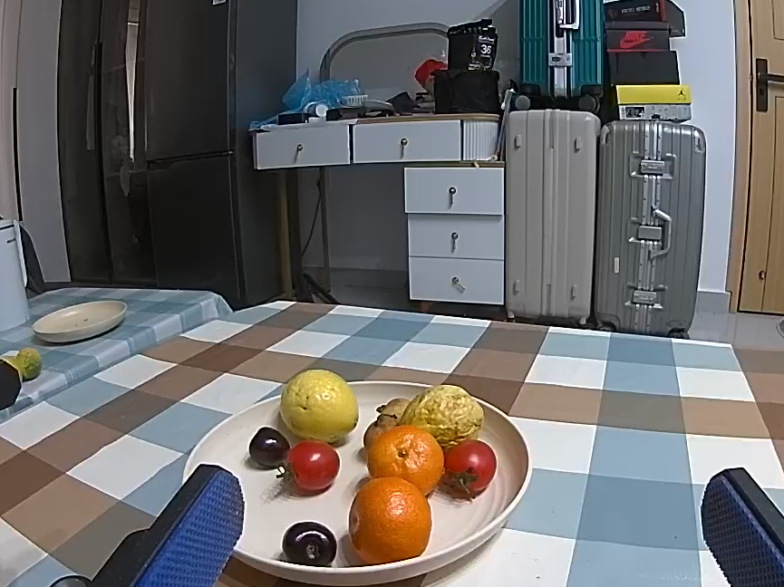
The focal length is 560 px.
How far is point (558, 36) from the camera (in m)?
1.688
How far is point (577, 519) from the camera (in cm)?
29.1
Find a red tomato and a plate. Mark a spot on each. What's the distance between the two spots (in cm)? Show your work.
Red tomato: at (469, 459), depth ≈ 30.3 cm
Plate: at (86, 320), depth ≈ 86.7 cm
Difference across the image ≈ 73.2 cm
Depth difference = 86.7 - 30.3 = 56.4 cm
Distance = √(difference across the image² + depth difference²) = √(73.2² + 56.4²) = 92.4 cm
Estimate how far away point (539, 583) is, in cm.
24.2
